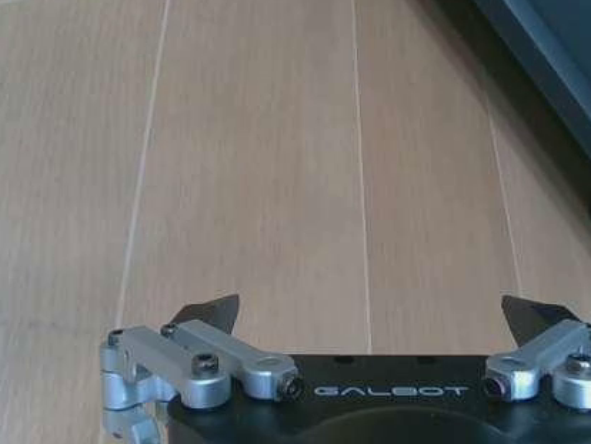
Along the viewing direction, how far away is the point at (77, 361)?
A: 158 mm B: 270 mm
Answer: B
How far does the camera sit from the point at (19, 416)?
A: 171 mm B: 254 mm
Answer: B
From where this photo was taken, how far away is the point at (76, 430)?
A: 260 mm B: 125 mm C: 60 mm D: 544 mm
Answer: A
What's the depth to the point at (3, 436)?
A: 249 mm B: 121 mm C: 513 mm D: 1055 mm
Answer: A
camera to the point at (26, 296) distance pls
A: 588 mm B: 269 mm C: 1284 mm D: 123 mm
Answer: B
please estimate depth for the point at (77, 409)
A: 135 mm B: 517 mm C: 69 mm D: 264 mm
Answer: D
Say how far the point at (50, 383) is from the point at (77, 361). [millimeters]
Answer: 14 mm
